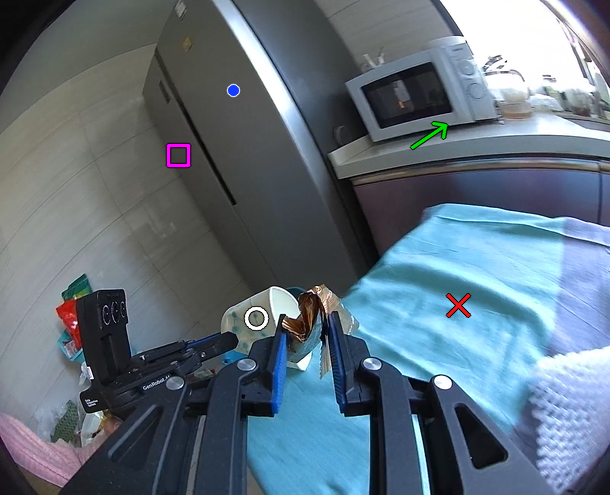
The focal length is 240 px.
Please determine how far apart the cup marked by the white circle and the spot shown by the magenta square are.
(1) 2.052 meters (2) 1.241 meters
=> 2
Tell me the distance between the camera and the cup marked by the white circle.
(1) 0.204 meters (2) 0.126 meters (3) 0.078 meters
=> 1
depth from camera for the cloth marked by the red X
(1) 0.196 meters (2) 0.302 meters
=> 1
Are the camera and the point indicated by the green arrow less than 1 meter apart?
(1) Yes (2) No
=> 1
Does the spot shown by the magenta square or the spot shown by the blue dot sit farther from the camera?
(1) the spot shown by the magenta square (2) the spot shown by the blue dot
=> 1
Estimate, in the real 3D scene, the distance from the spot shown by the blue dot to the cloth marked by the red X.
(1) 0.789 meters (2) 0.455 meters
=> 1
